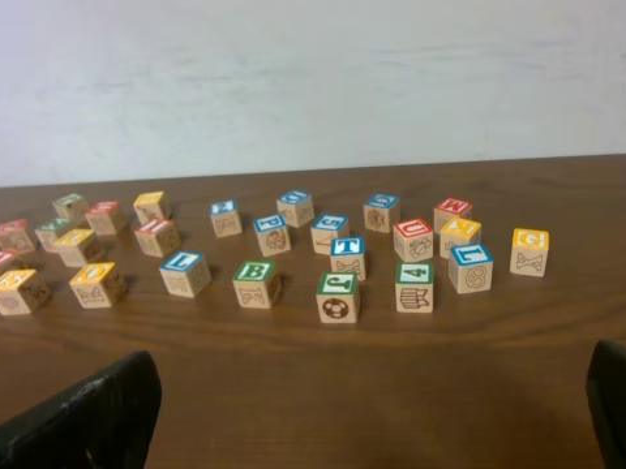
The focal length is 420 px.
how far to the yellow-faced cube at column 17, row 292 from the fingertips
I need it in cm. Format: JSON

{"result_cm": 42.1}

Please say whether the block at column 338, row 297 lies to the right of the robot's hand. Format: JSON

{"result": false}

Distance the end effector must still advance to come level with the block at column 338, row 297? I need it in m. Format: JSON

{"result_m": 0.212}

